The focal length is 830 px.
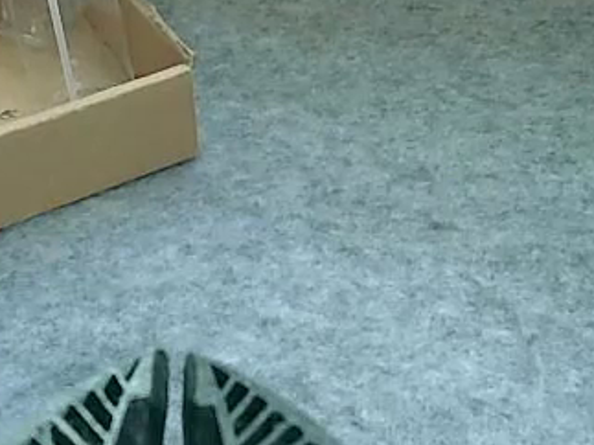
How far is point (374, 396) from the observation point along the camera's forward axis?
0.24 meters

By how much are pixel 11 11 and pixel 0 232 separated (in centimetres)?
8.2

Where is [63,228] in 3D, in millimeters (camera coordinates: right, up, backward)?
(-83, -2, -288)

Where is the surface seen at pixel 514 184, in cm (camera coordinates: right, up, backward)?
(7.6, 1.3, -30.1)

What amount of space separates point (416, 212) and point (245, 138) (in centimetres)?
7.6

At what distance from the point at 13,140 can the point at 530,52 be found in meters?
0.22

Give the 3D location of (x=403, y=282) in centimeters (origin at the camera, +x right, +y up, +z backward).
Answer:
(3.4, -1.9, -26.8)

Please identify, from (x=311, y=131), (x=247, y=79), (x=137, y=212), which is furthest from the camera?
(x=247, y=79)

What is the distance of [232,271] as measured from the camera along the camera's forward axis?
0.27 meters

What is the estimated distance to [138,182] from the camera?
0.30 metres

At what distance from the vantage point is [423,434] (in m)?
0.23

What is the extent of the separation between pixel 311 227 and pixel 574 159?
10.1 cm

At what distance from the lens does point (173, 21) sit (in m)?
0.39

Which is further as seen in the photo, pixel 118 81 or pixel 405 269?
pixel 118 81

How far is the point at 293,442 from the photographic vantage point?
105 mm

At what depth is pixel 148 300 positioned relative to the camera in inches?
10.37

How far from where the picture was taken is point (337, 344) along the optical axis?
25.0 centimetres

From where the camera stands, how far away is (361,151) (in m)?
0.32

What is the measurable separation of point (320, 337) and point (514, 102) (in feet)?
0.47

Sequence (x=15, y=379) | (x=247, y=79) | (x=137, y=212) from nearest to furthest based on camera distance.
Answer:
(x=15, y=379)
(x=137, y=212)
(x=247, y=79)

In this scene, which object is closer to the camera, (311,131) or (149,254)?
(149,254)

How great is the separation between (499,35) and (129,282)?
0.671ft

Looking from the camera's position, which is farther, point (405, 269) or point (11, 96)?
point (11, 96)
